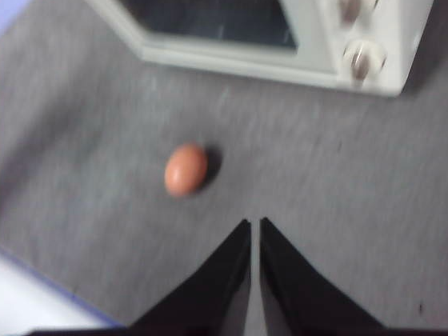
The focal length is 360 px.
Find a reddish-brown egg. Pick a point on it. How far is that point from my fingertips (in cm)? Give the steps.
Where the fingertips would meet: at (256, 229), depth ≈ 12.3 cm
Reddish-brown egg: at (186, 168), depth ≈ 38.5 cm
Ahead = object depth − fingertip depth = 38.5 − 12.3 = 26.2 cm
Right of the fingertips ≈ -7.3 cm
Down from the fingertips ≈ -0.2 cm
Total distance = √(ahead² + right² + down²) = √(26.2² + (-7.3)² + (-0.2)²) = 27.2 cm
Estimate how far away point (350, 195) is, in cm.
34.9
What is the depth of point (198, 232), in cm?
38.3
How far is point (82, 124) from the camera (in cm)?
52.8
